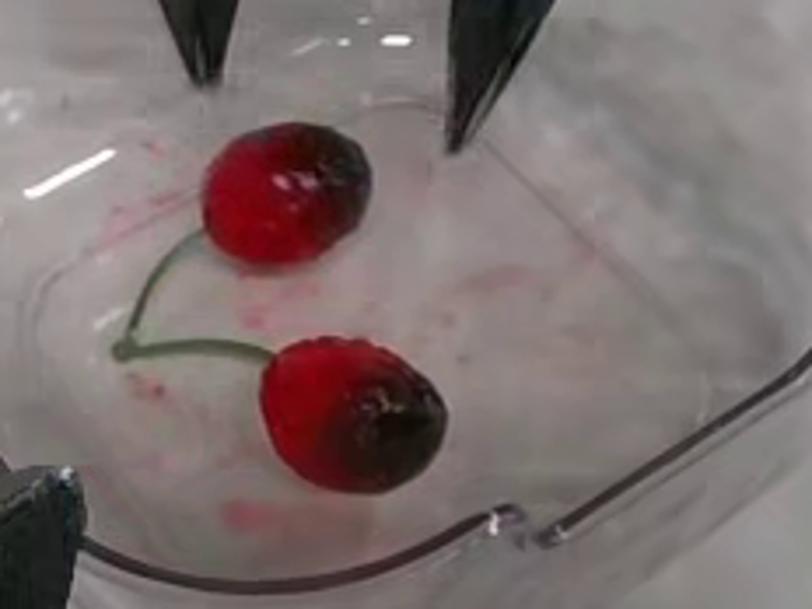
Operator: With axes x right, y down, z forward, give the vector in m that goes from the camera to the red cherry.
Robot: -0.018, -0.042, 0.259
